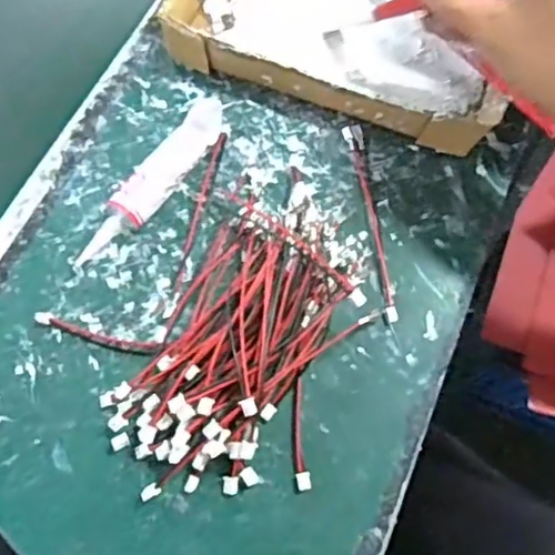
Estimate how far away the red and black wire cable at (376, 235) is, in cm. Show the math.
Endpoints: (350, 124), (393, 324)
Physical span ≈ 13.0 cm
Span in pixels = sqrt((393 - 350)^2 + (324 - 124)^2) = 205 px
Focal length ≈ 660 px
Distance = focal length * physical span / span in pixels = 660 * 13.0 / 205 = 41.9 cm
